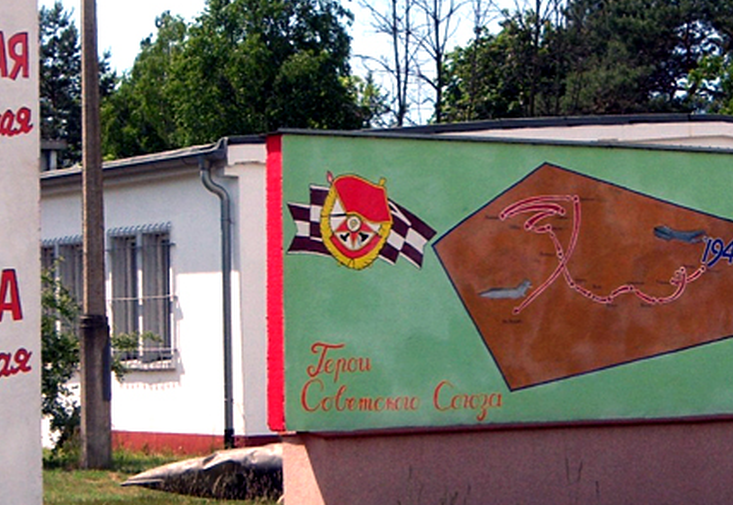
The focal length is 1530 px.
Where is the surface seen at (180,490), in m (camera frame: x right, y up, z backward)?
(-1.76, -2.27, -14.64)

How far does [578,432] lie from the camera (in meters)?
10.4

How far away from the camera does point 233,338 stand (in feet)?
58.2

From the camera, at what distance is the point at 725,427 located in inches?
428

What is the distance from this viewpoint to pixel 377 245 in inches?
390

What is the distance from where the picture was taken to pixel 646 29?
53.4m

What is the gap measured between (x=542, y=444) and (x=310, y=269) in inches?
79.9

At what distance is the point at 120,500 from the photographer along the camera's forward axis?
13.8 meters

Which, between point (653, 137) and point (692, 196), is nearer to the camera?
point (692, 196)

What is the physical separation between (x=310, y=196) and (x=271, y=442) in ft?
27.4

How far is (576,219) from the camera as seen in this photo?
1051cm

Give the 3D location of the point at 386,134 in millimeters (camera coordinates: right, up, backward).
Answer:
(130, 768, -9935)

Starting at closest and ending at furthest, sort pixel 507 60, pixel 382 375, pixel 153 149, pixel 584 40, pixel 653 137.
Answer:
pixel 382 375
pixel 653 137
pixel 507 60
pixel 584 40
pixel 153 149

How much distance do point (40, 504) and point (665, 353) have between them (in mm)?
4491

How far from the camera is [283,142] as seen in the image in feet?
31.7

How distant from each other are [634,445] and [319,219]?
110 inches

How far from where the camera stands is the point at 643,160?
10.8m

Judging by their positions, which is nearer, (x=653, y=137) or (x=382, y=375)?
(x=382, y=375)

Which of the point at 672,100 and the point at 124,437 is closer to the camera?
the point at 124,437

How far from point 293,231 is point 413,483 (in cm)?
179

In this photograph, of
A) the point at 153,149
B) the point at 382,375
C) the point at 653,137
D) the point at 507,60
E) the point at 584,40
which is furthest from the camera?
the point at 153,149

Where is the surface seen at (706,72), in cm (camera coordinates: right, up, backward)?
(1051, 556, -4673)

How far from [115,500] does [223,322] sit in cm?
424
